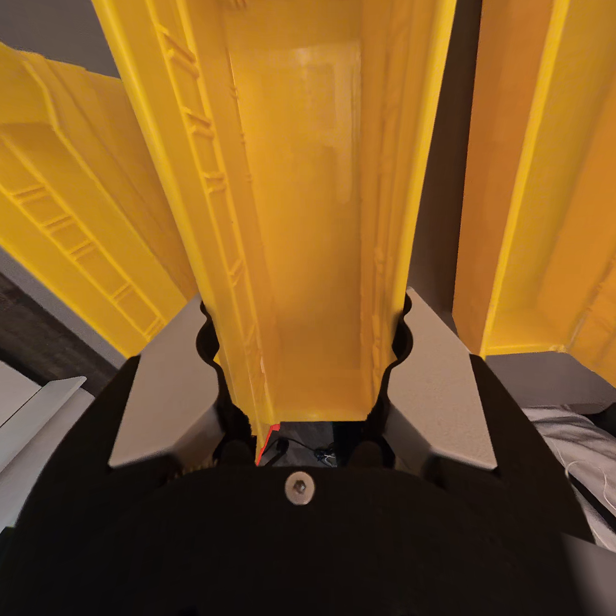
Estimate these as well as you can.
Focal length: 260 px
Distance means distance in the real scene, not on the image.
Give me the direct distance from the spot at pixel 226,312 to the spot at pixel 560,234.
Roughly 0.28 m.
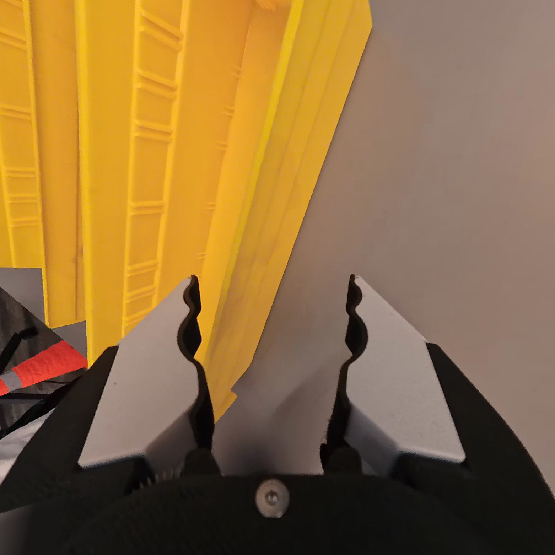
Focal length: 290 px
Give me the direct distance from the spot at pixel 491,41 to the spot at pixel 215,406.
Roughly 0.27 m.
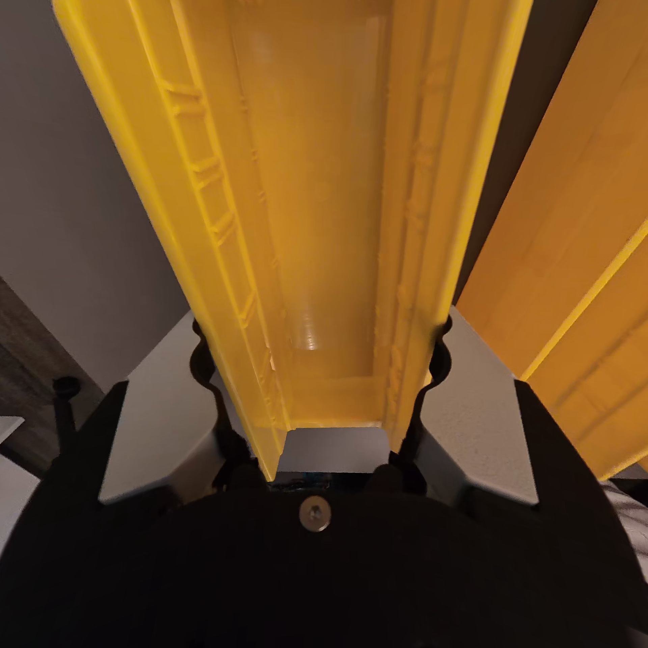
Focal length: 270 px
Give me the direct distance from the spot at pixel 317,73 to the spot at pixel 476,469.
Roughly 0.18 m.
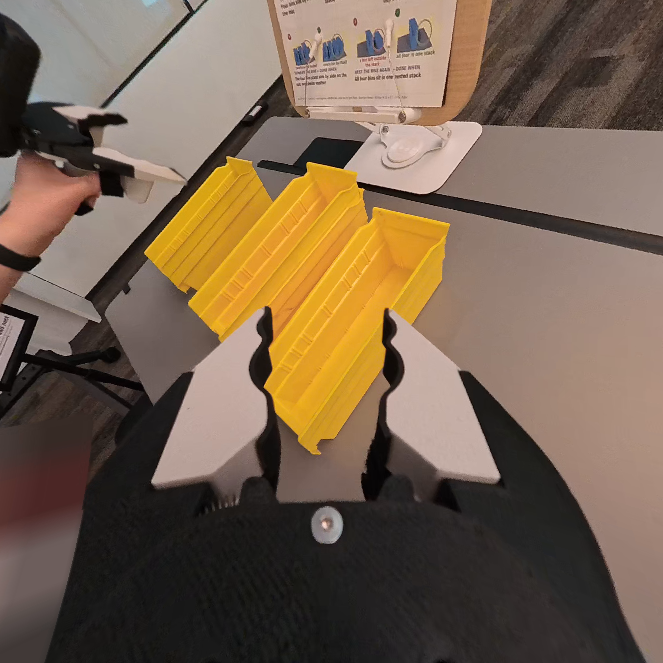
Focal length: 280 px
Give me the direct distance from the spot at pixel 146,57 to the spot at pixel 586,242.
Roughly 3.24 m.
